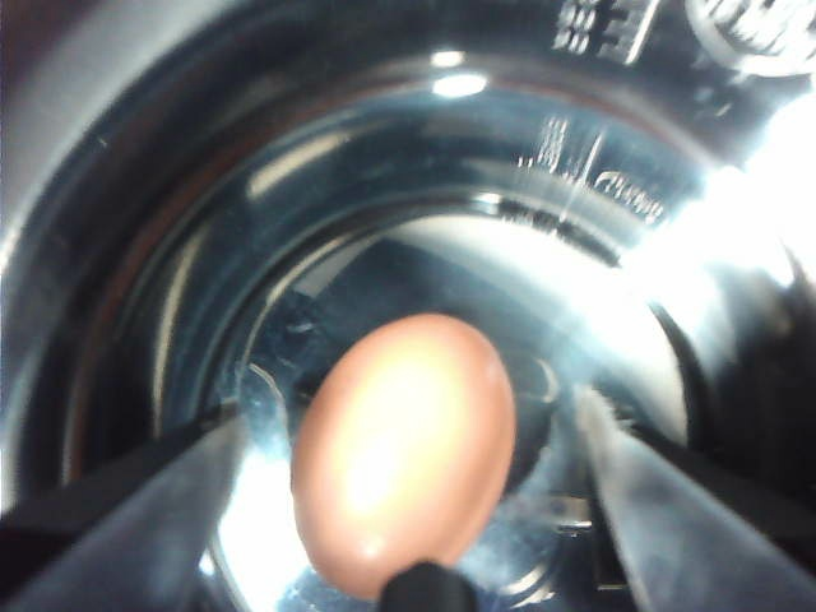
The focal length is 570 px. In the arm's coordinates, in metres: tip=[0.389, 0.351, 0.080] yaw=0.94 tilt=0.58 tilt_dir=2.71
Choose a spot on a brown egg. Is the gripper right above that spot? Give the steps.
Brown egg: pixel (402, 460)
Spot straight below the gripper: (417, 415)
Gap right in the image ≈ 0.001 m
Gap up in the image ≈ -0.009 m
Image right, in the arm's axes = (cos(yaw), sin(yaw)) = (cos(0.94), sin(0.94)) = (0.590, 0.808)
Image up, in the arm's axes = (-sin(yaw), cos(yaw)) = (-0.808, 0.590)
Move = gap right * image right + gap up * image up = 0.001 * (0.590, 0.808) + (-0.009) * (-0.808, 0.590) = (0.008, -0.005) m
Goal = tip + move = (0.389, 0.351) + (0.008, -0.005) = (0.397, 0.346) m
Length of the move = sqrt(0.008^2 + (-0.005)^2) = 0.009 m
Lined up (within 0.02 m)? 0.009 < 0.02, so yes
